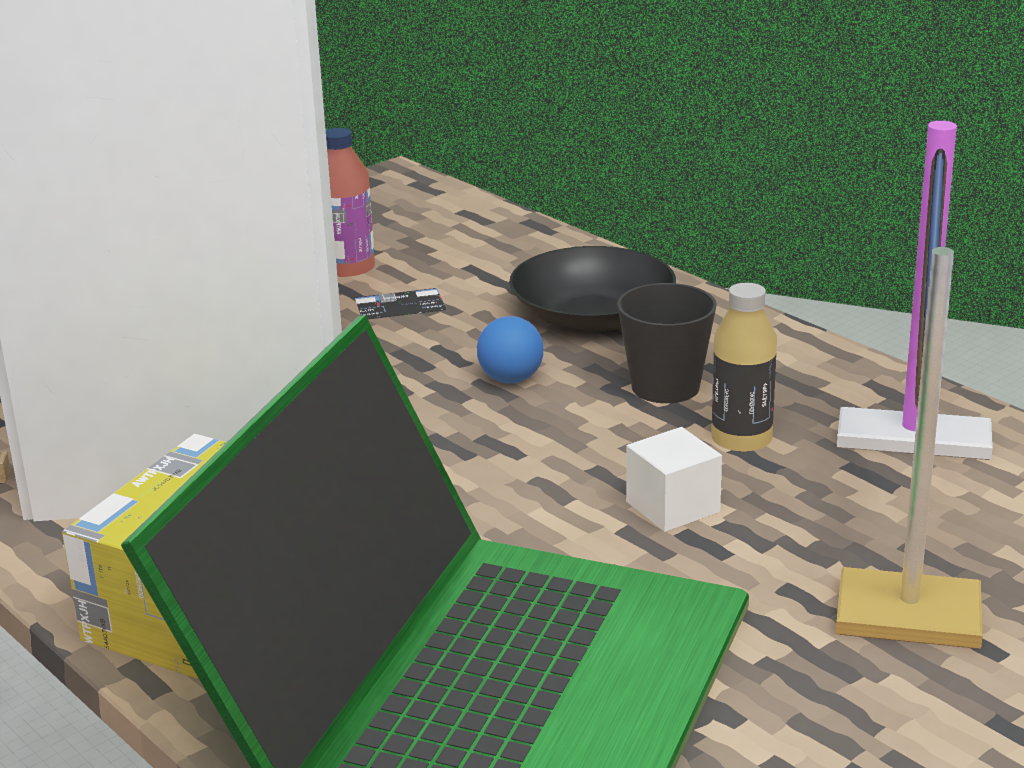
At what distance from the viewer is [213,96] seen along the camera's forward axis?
1.292 metres

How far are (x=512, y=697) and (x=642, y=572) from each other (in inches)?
7.03

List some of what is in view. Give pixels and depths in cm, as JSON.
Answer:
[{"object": "ball", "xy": [510, 349], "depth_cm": 159.5}, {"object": "cup", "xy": [666, 348], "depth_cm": 155.5}]

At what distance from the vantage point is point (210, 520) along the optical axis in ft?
3.677

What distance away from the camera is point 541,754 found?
115.1 cm

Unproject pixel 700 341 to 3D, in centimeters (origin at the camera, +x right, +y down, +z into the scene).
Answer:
(16.8, -3.8, 156.4)

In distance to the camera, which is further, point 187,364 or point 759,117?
point 759,117

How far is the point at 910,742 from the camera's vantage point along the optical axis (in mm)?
1169

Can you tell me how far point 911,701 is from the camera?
3.961 ft

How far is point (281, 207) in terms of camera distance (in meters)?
1.338

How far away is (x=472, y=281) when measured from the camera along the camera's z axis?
6.028 ft

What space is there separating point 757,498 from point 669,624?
208mm

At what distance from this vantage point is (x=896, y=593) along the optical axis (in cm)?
129.5

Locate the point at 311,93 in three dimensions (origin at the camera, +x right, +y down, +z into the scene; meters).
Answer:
(-0.148, -0.215, 1.302)

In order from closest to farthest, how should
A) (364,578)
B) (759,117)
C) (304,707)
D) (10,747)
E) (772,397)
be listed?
(304,707) < (364,578) < (772,397) < (10,747) < (759,117)

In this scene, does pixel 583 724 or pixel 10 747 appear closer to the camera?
pixel 583 724

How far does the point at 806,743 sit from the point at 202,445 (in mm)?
508

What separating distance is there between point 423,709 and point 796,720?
0.830 feet
